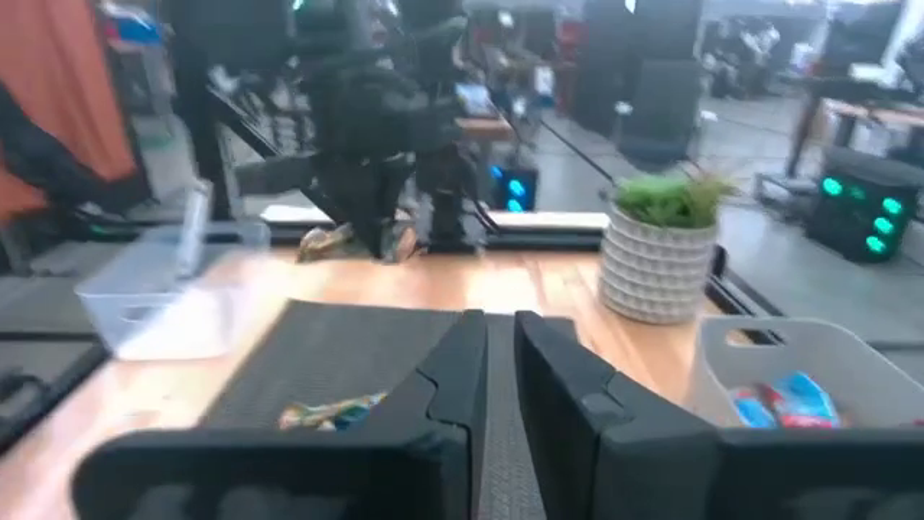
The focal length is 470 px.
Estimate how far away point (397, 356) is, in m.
0.505
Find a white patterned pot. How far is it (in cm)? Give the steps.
Pixel: (656, 259)
Edge pixels: (600, 258), (706, 279)
Span in pixels = sqrt((706 - 600)^2 + (279 - 258)^2) = 108 px
Physical span: about 12.5 cm
Depth = focal length * physical span / span in pixels = 470 * 12.5 / 108 = 54.4 cm
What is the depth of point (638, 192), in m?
0.563
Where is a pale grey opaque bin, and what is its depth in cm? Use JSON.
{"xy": [874, 392], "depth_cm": 39.1}
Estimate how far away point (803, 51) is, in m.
3.963
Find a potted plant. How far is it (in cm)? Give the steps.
Pixel: (661, 231)
Edge pixels: (639, 320), (675, 178)
Span in pixels = sqrt((675 - 639)^2 + (320 - 178)^2) = 146 px
Physical span: about 17.7 cm
Depth = focal length * physical span / span in pixels = 470 * 17.7 / 146 = 57.0 cm
